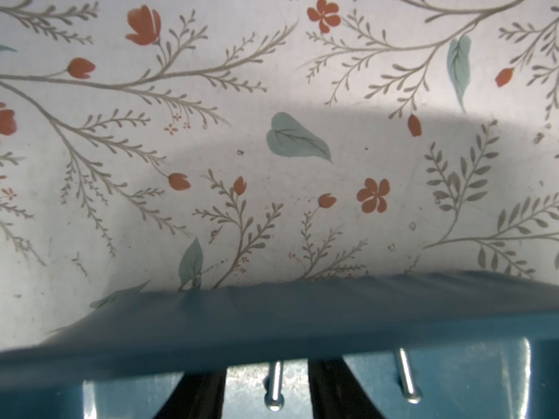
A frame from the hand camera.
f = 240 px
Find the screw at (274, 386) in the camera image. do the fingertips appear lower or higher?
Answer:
The fingertips are higher in the camera image.
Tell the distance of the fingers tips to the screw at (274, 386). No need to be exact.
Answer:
0.03 meters away.
